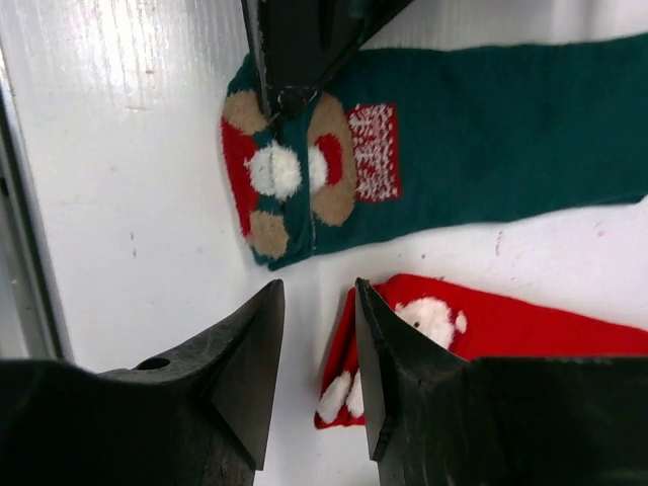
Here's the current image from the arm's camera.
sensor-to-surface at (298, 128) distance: 0.161 m
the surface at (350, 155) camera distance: 0.175 m
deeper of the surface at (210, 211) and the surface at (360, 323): The surface at (210, 211)
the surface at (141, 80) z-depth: 0.158 m
